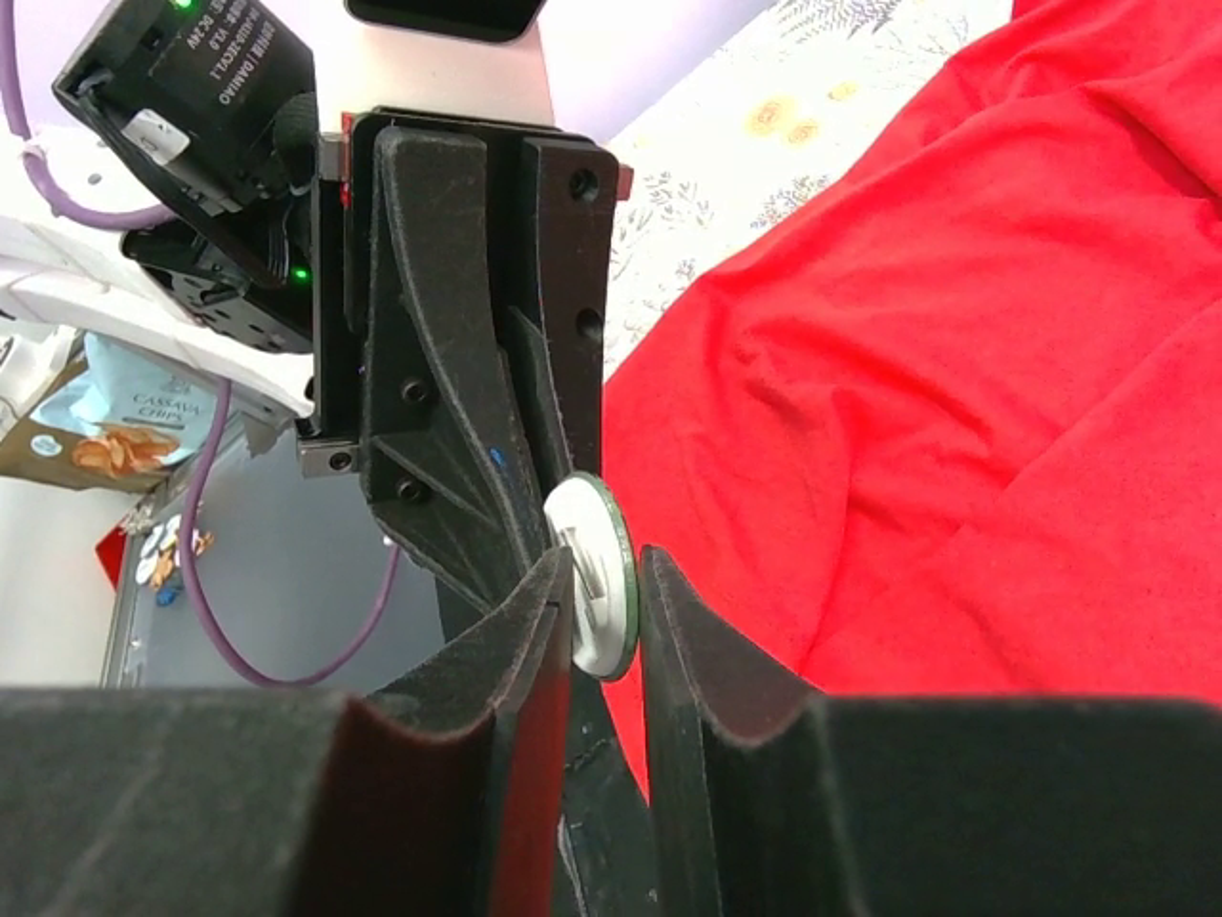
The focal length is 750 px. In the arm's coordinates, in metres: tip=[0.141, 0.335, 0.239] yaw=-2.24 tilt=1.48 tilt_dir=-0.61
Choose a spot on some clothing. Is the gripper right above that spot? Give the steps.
Clothing: at (955, 383)
Where the gripper would land: (604, 563)
Error right in the image ≈ 0.058 m
Error up in the image ≈ 0.163 m
Image right, in the arm's axes = (cos(yaw), sin(yaw)) = (cos(-2.24), sin(-2.24)) = (-0.620, -0.784)
Image up, in the arm's axes = (-sin(yaw), cos(yaw)) = (0.784, -0.620)
Move = error right · image right + error up · image up = 0.058 · (-0.620, -0.784) + 0.163 · (0.784, -0.620) = (0.092, -0.147) m
Target = tip + move = (0.141, 0.335) + (0.092, -0.147) = (0.233, 0.188) m
Distance to move = √(0.092² + (-0.147)²) = 0.173 m
Lined up (within 0.02 m)? 0.173 ≥ 0.02, so no
